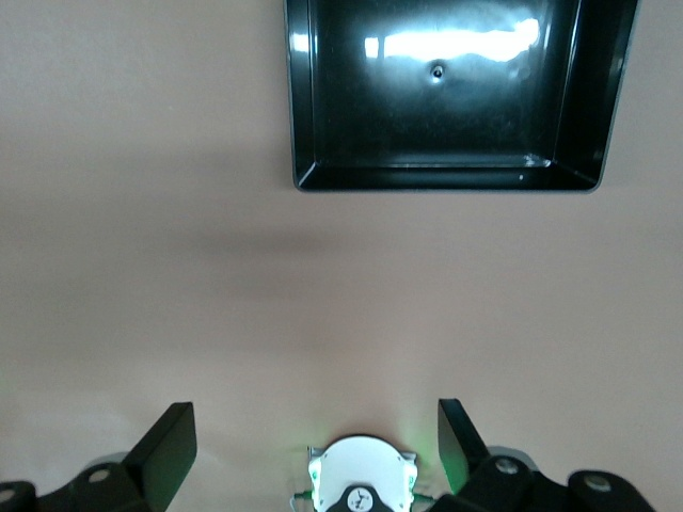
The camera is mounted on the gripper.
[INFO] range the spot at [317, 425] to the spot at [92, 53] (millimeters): 640
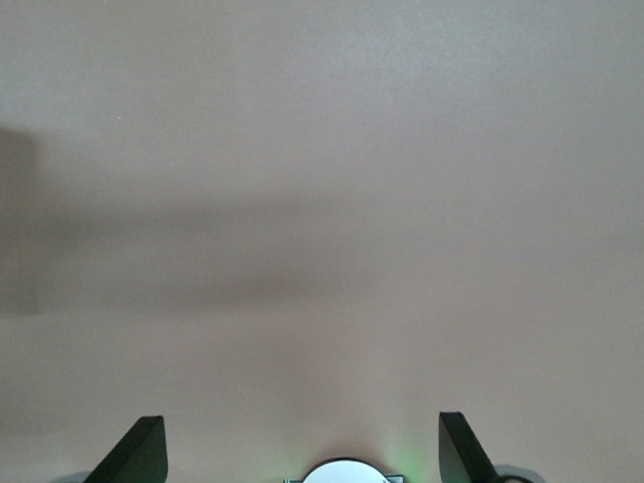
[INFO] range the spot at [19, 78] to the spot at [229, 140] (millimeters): 270
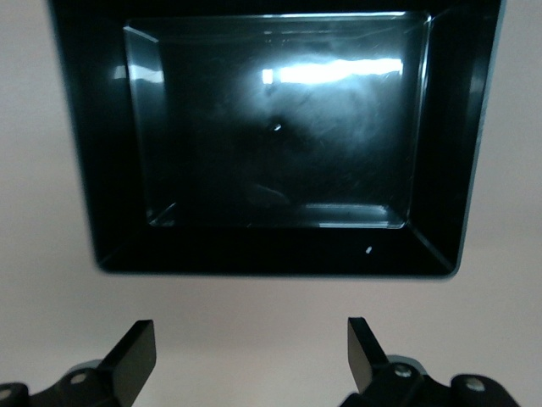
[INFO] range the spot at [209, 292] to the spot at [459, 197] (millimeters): 304
